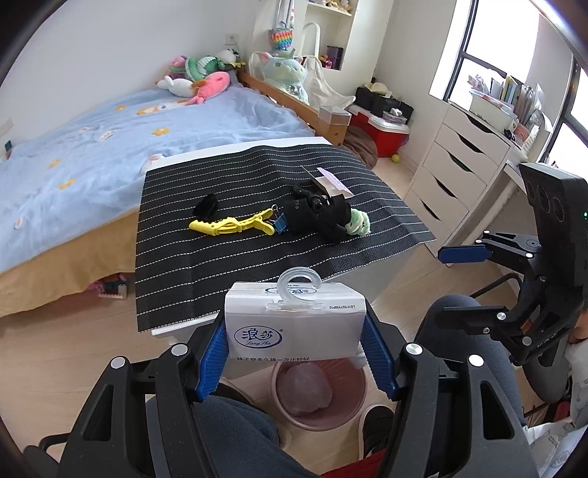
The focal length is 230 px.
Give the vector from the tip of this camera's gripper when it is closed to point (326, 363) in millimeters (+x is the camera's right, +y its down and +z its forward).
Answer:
(80, 270, 417)

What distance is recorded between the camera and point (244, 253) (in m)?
0.25

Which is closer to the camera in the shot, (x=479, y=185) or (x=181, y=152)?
(x=181, y=152)

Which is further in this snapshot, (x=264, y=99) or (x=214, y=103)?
(x=214, y=103)

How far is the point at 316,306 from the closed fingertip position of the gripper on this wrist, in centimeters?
3.5

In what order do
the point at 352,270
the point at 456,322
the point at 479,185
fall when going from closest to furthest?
the point at 456,322 < the point at 352,270 < the point at 479,185

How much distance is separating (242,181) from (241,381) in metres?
0.54

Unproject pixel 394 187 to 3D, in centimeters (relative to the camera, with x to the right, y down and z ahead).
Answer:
(63.4, -40.2, 133.8)

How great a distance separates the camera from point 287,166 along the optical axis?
0.38 meters

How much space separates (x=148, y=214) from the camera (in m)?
0.27

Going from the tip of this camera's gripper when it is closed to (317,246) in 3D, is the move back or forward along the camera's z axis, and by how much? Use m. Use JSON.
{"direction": "forward", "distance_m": 0.141}

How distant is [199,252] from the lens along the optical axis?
0.24 meters

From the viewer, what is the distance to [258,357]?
0.328 ft

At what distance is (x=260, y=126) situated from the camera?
2.065 ft

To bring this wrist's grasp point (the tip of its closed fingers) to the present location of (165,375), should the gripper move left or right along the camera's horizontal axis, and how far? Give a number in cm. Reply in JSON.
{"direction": "left", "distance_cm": 4.4}

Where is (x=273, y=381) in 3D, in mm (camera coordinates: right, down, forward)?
(-47, 267, 402)

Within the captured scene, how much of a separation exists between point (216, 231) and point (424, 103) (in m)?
1.76

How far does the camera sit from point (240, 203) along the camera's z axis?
0.994 feet

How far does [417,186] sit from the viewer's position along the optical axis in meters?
0.99

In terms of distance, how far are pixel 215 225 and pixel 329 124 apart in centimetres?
41.1

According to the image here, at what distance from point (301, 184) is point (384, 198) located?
0.482 feet

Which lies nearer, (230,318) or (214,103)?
(230,318)

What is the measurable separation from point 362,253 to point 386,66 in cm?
192.6

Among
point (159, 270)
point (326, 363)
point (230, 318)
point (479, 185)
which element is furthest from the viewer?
point (479, 185)

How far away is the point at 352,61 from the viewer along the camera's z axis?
1185mm

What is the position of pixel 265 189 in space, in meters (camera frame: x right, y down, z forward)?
(-0.047, -0.089, 0.328)

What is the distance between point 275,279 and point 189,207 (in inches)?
6.40
